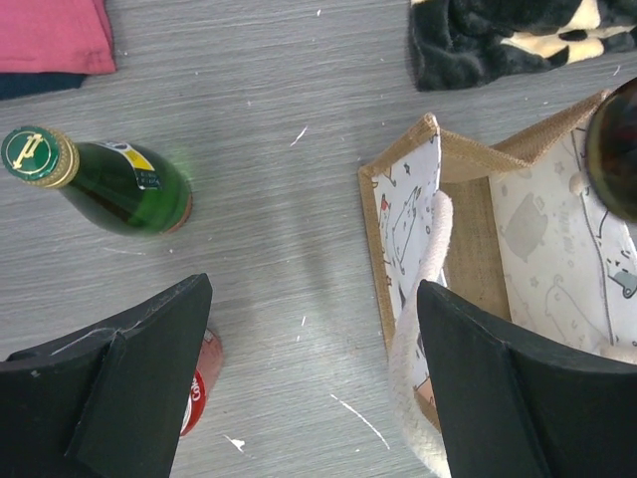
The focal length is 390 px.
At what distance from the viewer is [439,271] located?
179 mm

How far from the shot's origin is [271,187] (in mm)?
366

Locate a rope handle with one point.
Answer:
(405, 354)

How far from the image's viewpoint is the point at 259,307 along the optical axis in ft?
1.192

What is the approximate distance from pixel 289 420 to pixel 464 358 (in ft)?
0.994

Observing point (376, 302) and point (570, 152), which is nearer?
point (570, 152)

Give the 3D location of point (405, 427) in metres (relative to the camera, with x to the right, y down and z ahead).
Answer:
(0.031, 0.068, 0.140)

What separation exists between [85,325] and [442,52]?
0.418 meters

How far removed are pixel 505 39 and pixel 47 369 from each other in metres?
0.441

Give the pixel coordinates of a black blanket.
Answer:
[508, 34]

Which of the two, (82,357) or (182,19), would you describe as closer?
(82,357)

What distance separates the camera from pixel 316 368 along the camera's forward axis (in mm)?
367

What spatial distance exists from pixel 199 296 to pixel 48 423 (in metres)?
0.077

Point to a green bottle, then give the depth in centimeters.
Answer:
[110,183], 21.9 centimeters

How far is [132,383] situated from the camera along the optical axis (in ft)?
0.291

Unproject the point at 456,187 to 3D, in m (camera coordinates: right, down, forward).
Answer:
(0.134, -0.052, 0.381)

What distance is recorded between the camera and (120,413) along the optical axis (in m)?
0.083

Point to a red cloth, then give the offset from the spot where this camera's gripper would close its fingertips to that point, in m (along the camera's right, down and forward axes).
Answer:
[55, 34], offset (-0.214, -0.186, 0.166)

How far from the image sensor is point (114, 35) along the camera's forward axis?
1.163ft

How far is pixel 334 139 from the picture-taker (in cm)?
37.3

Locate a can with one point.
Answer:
[200, 382]

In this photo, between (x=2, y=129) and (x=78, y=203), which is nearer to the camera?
(x=78, y=203)
